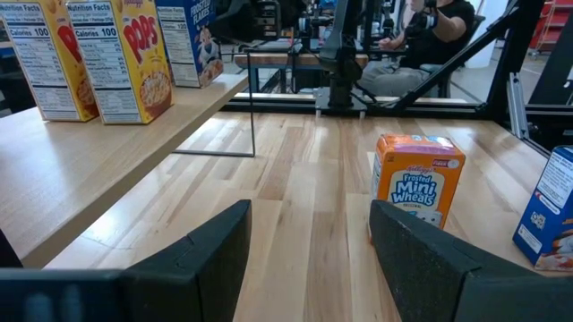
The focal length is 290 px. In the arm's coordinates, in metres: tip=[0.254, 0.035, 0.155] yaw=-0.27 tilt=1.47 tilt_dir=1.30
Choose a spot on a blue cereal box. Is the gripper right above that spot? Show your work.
Blue cereal box: pixel (543, 233)
Going straight down, the gripper lands: below the picture
Error right in the picture ~ 0.240 m
Error up in the picture ~ 0.138 m
Picture right, in the arm's axes = (cos(yaw), sin(yaw)) = (cos(-0.27), sin(-0.27)) = (0.964, -0.267)
Picture up, in the arm's axes = (-sin(yaw), cos(yaw)) = (0.267, 0.964)
Move = error right * picture right + error up * picture up = 0.240 * (0.964, -0.267) + 0.138 * (0.267, 0.964) = (0.268, 0.069) m
New position = tip + move = (0.254, 0.035) + (0.268, 0.069) = (0.522, 0.104) m
Length of the move = sqrt(0.268**2 + 0.069**2) = 0.277 m
Lined up (within 0.02 m)? 0.277 >= 0.02, so no
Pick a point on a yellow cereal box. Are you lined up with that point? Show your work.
Yellow cereal box: pixel (116, 25)
Going straight down, the gripper lands: below the picture
Error right in the picture ~ -0.144 m
Error up in the picture ~ 0.160 m
Picture right, in the arm's axes = (cos(yaw), sin(yaw)) = (cos(-0.27), sin(-0.27)) = (0.964, -0.267)
Picture up, in the arm's axes = (-sin(yaw), cos(yaw)) = (0.267, 0.964)
Move = error right * picture right + error up * picture up = -0.144 * (0.964, -0.267) + 0.160 * (0.267, 0.964) = (-0.096, 0.193) m
New position = tip + move = (0.254, 0.035) + (-0.096, 0.193) = (0.158, 0.228) m
Length of the move = sqrt((-0.096)**2 + 0.193**2) = 0.216 m
Lined up (within 0.02 m)? 0.216 >= 0.02, so no
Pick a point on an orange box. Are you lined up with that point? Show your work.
Orange box: pixel (418, 161)
Going straight down, the gripper lands: below the picture
Error right in the picture ~ 0.111 m
Error up in the picture ~ 0.160 m
Picture right, in the arm's axes = (cos(yaw), sin(yaw)) = (cos(-0.27), sin(-0.27)) = (0.964, -0.267)
Picture up, in the arm's axes = (-sin(yaw), cos(yaw)) = (0.267, 0.964)
Move = error right * picture right + error up * picture up = 0.111 * (0.964, -0.267) + 0.160 * (0.267, 0.964) = (0.150, 0.125) m
New position = tip + move = (0.254, 0.035) + (0.150, 0.125) = (0.404, 0.160) m
Length of the move = sqrt(0.150**2 + 0.125**2) = 0.195 m
Lined up (within 0.02 m)? 0.195 >= 0.02, so no
